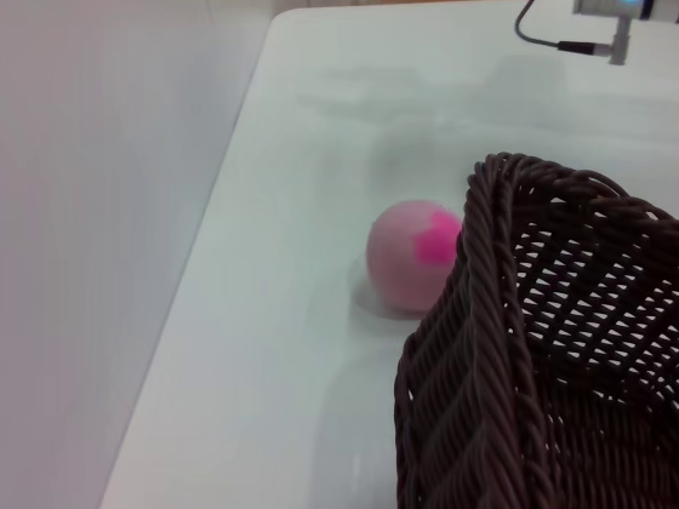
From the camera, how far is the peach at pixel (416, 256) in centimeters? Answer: 40.3 centimeters
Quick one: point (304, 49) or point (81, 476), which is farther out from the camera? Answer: point (304, 49)
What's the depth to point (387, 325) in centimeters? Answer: 43.1 centimeters
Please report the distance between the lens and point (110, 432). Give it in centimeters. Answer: 37.1 centimeters
